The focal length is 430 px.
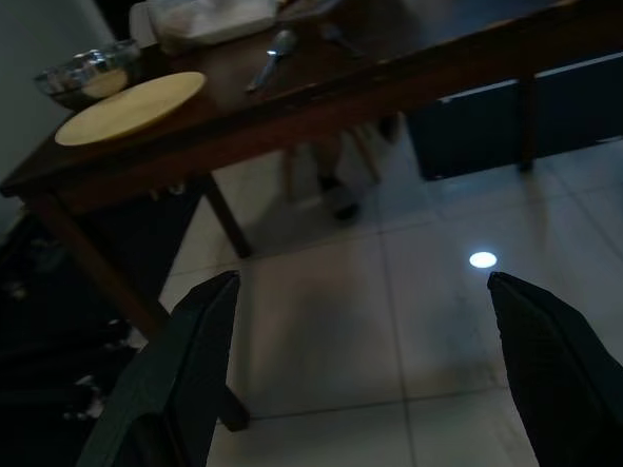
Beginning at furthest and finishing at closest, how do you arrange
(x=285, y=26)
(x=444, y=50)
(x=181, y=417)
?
(x=285, y=26) > (x=444, y=50) > (x=181, y=417)

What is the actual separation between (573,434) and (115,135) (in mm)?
597

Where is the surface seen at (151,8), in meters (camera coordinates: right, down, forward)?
(-0.323, -0.454, 0.862)

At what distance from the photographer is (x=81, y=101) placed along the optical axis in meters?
0.709

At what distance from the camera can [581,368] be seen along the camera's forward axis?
0.074m

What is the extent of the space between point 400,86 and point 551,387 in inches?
18.90

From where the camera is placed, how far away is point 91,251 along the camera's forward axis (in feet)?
2.109

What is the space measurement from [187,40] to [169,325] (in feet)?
2.933

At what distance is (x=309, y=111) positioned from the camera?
52.2 cm

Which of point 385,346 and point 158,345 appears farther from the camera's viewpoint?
point 385,346

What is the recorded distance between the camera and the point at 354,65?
0.513 meters

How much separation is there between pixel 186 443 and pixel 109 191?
0.586m

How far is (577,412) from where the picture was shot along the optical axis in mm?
74

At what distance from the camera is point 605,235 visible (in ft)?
3.371

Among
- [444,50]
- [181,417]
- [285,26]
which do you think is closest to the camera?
[181,417]

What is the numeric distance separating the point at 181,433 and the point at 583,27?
59.4 centimetres

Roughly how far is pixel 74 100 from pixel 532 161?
1238mm

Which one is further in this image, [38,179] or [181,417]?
[38,179]

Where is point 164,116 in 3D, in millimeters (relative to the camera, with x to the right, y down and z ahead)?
(-197, -158, 576)

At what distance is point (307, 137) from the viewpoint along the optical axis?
547 mm

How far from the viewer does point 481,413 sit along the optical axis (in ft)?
2.700

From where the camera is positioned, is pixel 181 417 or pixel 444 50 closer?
pixel 181 417

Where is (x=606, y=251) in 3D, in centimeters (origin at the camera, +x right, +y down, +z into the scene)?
(69.9, 4.2, 99.4)
